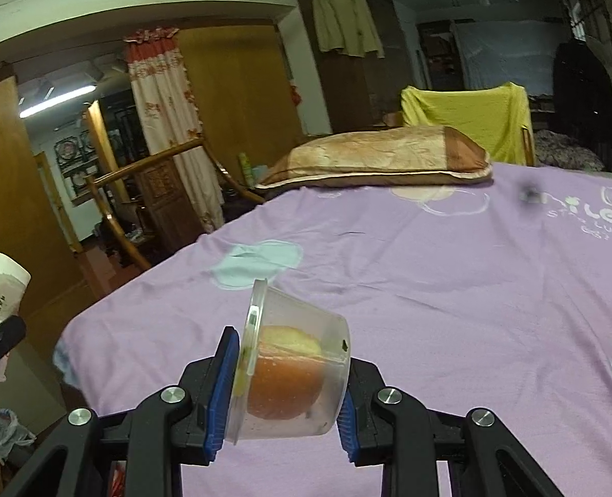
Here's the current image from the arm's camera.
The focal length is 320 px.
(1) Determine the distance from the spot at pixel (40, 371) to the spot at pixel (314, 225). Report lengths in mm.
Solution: The actual distance between the spot at pixel (40, 371) and the spot at pixel (314, 225) is close to 1629 mm.
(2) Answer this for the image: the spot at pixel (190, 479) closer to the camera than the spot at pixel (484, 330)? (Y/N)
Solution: Y
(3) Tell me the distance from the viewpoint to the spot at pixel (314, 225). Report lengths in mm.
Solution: The image puts the spot at pixel (314, 225) at a depth of 608 mm.
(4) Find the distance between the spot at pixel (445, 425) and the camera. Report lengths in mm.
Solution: The scene depth at the spot at pixel (445, 425) is 69 mm.
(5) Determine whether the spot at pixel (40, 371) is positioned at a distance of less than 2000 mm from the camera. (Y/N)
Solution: Y
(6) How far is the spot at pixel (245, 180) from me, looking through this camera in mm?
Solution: The camera is separated from the spot at pixel (245, 180) by 2306 mm.
